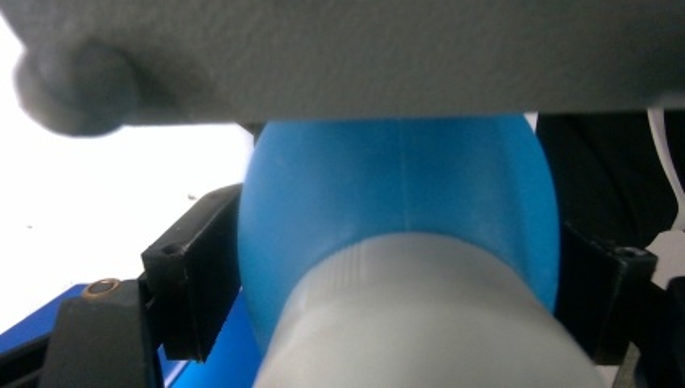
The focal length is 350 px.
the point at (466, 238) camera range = 65 millimeters.
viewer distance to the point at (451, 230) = 64 millimeters.
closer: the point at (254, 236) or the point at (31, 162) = The point at (254, 236).
